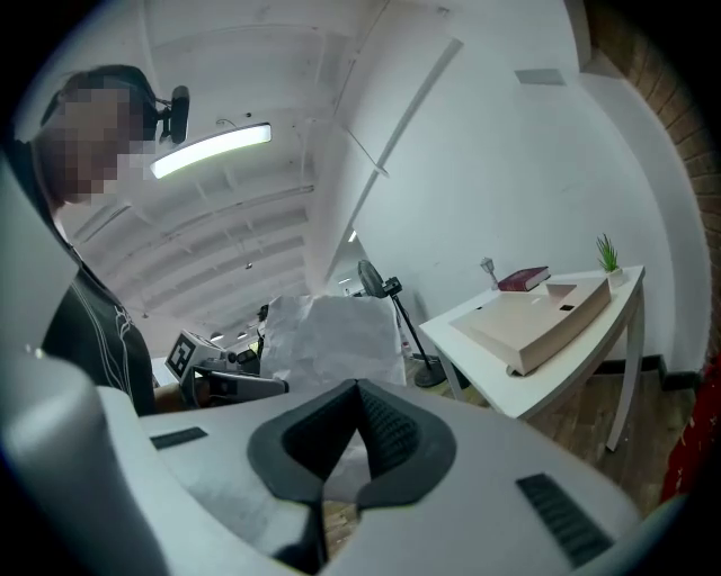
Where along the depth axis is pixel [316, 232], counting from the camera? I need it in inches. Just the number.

144.2

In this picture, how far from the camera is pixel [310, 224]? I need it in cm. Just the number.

383.5

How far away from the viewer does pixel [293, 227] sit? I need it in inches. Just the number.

154.2

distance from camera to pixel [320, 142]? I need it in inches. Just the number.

77.8

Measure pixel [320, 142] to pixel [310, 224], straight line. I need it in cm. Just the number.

204.2

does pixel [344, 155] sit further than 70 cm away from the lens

yes

